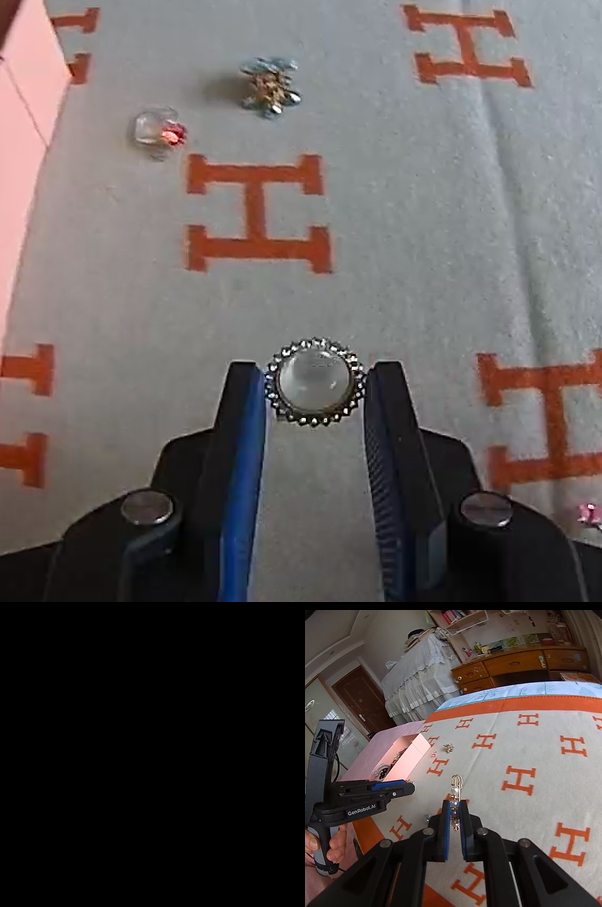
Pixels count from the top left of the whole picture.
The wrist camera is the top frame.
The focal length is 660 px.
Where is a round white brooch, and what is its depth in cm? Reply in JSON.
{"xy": [316, 383], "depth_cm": 12.7}
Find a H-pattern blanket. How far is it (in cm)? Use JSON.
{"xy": [522, 159], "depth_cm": 22.5}
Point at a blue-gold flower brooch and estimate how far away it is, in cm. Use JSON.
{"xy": [271, 86], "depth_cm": 22.9}
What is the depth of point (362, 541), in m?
0.164
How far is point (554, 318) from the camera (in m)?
0.195
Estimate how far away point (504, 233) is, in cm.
21.0
